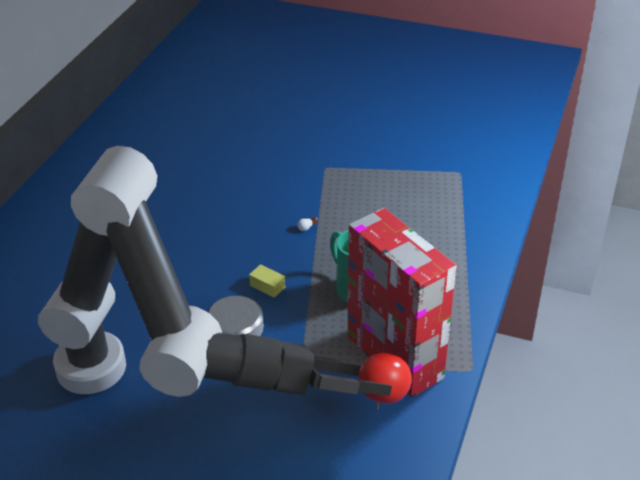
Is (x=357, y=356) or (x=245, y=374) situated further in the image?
(x=357, y=356)

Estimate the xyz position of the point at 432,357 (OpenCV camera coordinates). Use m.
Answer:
(0.157, 0.164, 1.368)

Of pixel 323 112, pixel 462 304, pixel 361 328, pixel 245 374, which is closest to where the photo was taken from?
pixel 245 374

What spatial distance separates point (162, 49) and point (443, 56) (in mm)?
616

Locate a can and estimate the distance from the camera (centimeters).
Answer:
(238, 315), 147.4 centimeters

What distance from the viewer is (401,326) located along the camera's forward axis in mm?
1335

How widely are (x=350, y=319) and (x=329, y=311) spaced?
0.08m

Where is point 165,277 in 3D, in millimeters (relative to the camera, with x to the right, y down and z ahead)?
(-186, 45, 1181)

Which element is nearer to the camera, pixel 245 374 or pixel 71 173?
pixel 245 374

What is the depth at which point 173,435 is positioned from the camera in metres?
1.35

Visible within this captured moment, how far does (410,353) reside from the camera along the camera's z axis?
4.408ft

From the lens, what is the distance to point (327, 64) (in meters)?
2.10

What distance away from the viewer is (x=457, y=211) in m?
1.72

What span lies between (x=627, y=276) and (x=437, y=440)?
1781 mm

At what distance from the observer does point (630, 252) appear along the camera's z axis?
3.02 m

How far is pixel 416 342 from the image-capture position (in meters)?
1.32

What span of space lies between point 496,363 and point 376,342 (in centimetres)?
133.6

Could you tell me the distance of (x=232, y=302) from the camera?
149.5 centimetres
